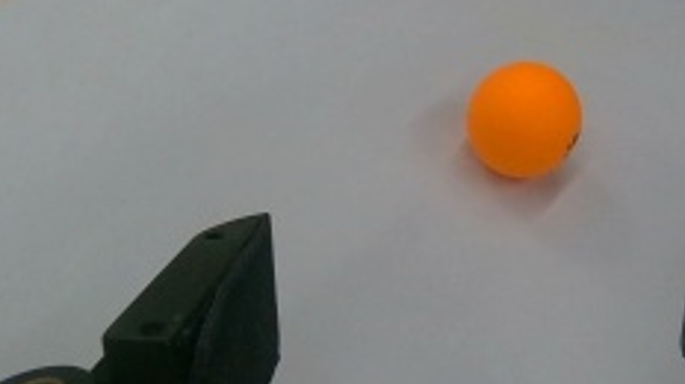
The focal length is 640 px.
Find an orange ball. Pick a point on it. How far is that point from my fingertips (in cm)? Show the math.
Where the fingertips would meet: at (473, 262), depth: about 11.2 cm
Orange ball: at (524, 107), depth: about 21.4 cm
Ahead = object depth - fingertip depth = 21.4 - 11.2 = 10.2 cm
Right of the fingertips: about 2.6 cm
Down from the fingertips: about -5.0 cm
Total distance = sqrt(ahead^2 + right^2 + down^2) = sqrt(10.2^2 + 2.6^2 + (-5.0)^2) = 11.7 cm
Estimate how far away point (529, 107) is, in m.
0.214
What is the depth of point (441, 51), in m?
0.269
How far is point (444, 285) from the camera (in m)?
0.211
